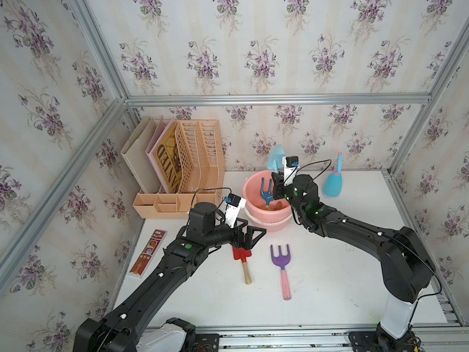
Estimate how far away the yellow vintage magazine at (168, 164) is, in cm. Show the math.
Endpoints: (164, 136), (171, 191)
Real size ≈ 22.6 cm
Apparent size = √((171 - 164)² + (191 - 136)²) = 55 px
Focal length ≈ 250 px
Distance from the camera = focal length · real size / apparent size = 250 · 22.6 / 55 = 102.7 cm
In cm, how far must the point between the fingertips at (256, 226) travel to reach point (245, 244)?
9.9
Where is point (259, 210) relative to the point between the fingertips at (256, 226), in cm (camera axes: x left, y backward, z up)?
-0.4, -8.8, 4.5
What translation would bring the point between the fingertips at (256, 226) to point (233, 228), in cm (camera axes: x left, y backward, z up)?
6.1, 8.4, 0.6
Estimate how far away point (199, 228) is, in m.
0.598
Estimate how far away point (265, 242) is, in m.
0.974
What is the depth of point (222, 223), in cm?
73.6
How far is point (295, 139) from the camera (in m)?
1.144
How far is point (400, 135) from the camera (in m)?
1.136
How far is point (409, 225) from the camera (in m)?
1.060
